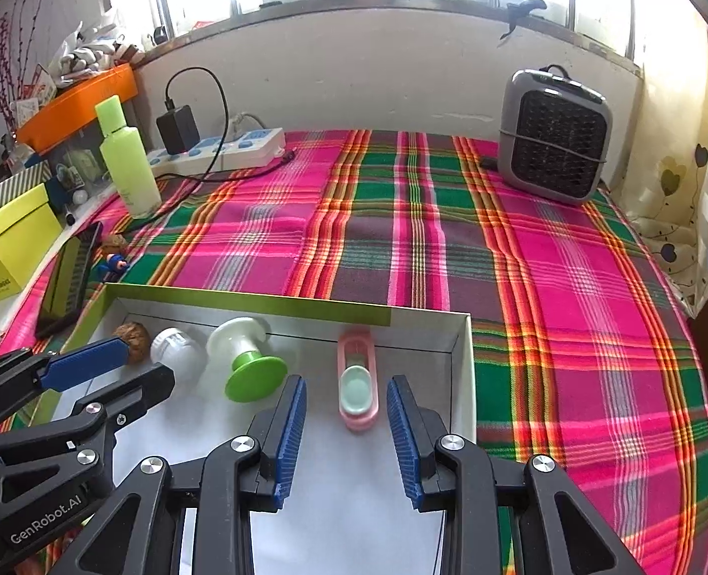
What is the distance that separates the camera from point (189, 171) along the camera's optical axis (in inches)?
13.78

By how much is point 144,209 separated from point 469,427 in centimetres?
37.7

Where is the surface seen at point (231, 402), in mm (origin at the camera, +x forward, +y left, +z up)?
(150, 66, -62)

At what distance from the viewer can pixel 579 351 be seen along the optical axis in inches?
6.18

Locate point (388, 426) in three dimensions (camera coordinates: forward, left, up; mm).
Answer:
(138, -17, -67)

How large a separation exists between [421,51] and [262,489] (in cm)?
53.2

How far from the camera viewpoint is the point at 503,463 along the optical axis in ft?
0.23

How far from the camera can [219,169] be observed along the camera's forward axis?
348 mm

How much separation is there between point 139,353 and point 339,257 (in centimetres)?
15.4

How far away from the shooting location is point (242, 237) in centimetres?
24.6

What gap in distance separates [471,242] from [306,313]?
0.470ft

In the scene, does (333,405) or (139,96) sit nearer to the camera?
(333,405)

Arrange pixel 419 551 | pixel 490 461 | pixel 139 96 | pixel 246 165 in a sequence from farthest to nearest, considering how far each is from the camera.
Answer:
pixel 139 96, pixel 246 165, pixel 419 551, pixel 490 461

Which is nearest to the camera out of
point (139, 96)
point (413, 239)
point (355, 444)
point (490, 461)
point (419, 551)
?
point (490, 461)

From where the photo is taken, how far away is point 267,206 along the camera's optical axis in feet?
0.90

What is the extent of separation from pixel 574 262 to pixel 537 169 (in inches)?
4.19

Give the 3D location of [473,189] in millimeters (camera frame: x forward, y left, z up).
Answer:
(285, -120, 100)

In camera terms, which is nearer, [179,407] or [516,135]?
[179,407]

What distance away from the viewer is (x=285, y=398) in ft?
0.33

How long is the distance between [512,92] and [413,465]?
12.26 inches

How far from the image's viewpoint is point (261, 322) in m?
0.17

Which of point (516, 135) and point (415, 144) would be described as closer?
point (516, 135)

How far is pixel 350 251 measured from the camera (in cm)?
22.6
